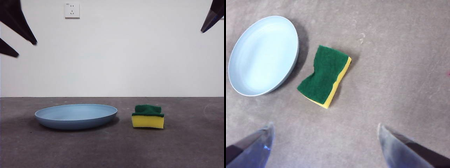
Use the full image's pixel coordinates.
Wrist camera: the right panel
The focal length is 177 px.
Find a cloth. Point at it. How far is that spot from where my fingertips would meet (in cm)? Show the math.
Where the fingertips would meet: pixel (326, 128), depth ≈ 13.4 cm
Cloth: pixel (324, 76), depth ≈ 31.5 cm
Ahead = object depth - fingertip depth = 31.5 - 13.4 = 18.1 cm
Right of the fingertips ≈ -0.4 cm
Down from the fingertips ≈ -5.8 cm
Total distance = sqrt(ahead^2 + right^2 + down^2) = sqrt(18.1^2 + (-0.4)^2 + (-5.8)^2) = 19.0 cm
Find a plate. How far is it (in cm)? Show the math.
Location: (264, 54)
Edge pixels: (239, 93), (288, 20)
Size in pixels = sqrt((288 - 239)^2 + (93 - 20)^2) = 88 px
Actual size ≈ 20.2 cm
Depth = focal length * actual size / size in pixels = 177 * 20.2 / 88 = 40.6 cm
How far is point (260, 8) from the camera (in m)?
0.50
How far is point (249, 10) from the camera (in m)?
0.52
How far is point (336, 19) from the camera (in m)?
0.38
